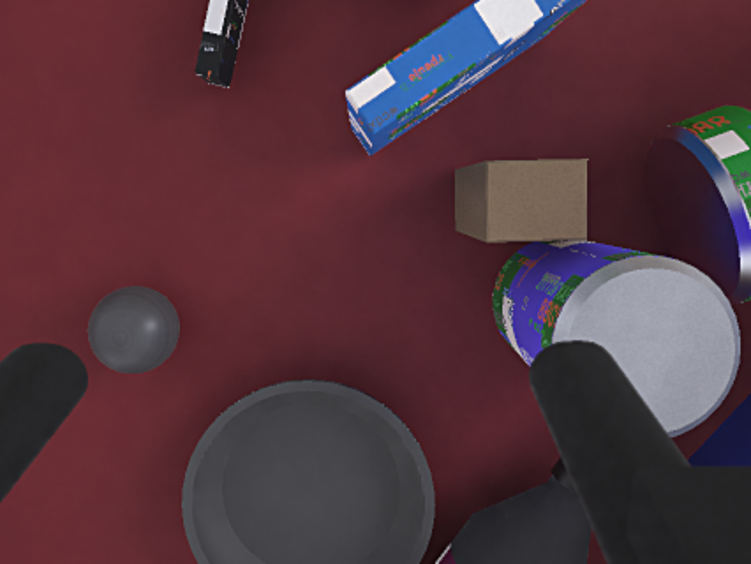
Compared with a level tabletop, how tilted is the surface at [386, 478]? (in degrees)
0
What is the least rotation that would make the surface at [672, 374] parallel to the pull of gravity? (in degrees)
90
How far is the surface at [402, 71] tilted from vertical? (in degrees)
90
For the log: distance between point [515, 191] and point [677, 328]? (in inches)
2.9
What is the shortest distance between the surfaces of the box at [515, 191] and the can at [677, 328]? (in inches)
0.2
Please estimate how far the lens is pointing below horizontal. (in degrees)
83
